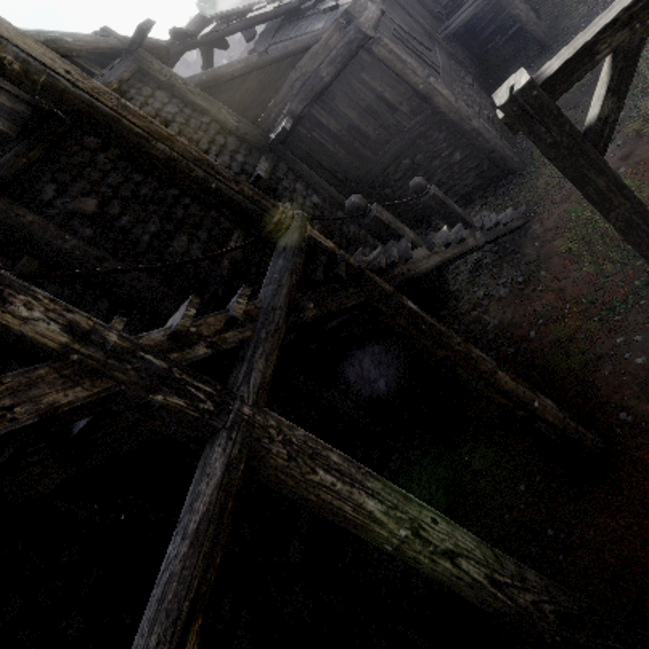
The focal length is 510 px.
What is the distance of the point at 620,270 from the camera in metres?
8.28

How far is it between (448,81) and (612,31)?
10.8 metres

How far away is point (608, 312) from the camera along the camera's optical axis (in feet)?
26.3

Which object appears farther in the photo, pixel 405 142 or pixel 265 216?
pixel 405 142

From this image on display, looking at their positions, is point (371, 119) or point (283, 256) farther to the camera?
point (371, 119)

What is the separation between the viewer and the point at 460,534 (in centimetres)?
413

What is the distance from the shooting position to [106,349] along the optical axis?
3063mm

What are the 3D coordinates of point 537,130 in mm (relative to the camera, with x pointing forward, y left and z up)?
(3736, -1585, 1447)

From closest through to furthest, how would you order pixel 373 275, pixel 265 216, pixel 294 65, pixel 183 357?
1. pixel 183 357
2. pixel 265 216
3. pixel 373 275
4. pixel 294 65

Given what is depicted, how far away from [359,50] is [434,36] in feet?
17.5

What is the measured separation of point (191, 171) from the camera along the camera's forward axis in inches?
181

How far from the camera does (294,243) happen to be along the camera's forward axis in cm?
488

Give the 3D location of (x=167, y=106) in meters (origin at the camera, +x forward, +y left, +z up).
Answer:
(8.66, 2.72, 3.79)

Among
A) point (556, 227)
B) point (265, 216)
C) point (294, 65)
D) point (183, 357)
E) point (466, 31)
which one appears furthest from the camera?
point (466, 31)

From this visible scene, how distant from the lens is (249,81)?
12172mm

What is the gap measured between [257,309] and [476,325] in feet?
22.5

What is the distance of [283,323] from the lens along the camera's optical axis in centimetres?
419

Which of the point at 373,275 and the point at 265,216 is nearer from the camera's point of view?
the point at 265,216

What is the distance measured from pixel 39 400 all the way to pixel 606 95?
13.7ft

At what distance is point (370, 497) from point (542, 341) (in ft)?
19.9

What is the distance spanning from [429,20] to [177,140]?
14.9 m

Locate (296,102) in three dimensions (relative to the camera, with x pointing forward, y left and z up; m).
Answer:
(12.18, 0.69, 5.44)

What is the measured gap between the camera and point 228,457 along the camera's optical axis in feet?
10.6
